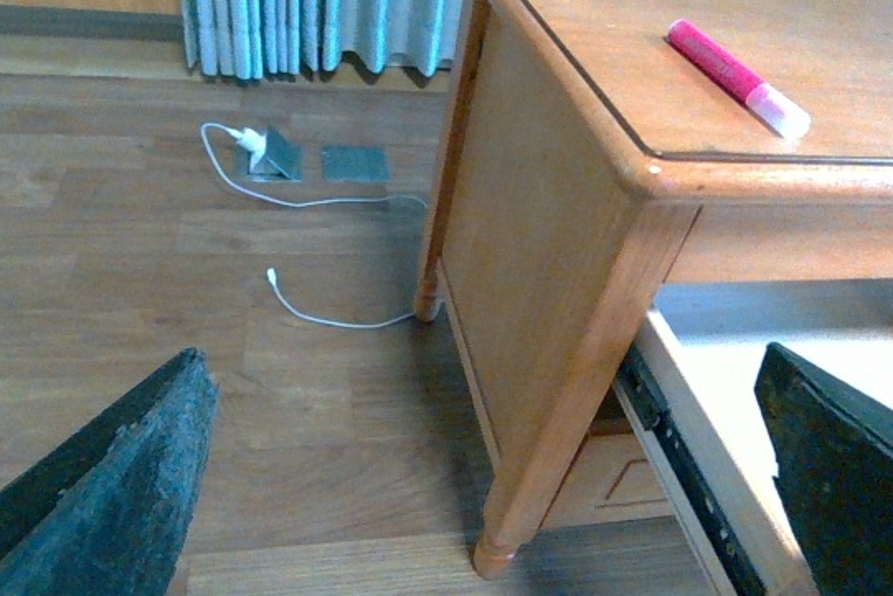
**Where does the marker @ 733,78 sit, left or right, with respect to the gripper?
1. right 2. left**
1

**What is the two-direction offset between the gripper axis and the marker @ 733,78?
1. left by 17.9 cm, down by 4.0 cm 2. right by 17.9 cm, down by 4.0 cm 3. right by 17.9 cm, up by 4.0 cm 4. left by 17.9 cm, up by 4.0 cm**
2

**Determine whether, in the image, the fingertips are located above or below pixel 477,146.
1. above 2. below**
2

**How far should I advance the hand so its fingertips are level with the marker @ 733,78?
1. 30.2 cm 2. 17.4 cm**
1

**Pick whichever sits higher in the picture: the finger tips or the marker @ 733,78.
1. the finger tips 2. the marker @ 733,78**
2

